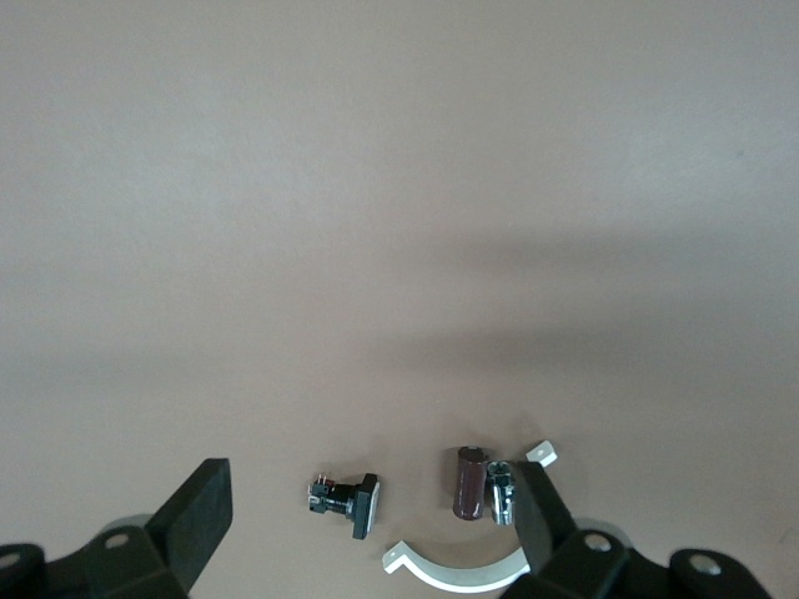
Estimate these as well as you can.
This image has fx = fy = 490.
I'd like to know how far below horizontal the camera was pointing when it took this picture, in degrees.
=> 79
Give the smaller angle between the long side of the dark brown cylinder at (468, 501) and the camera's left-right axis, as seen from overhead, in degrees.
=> 85
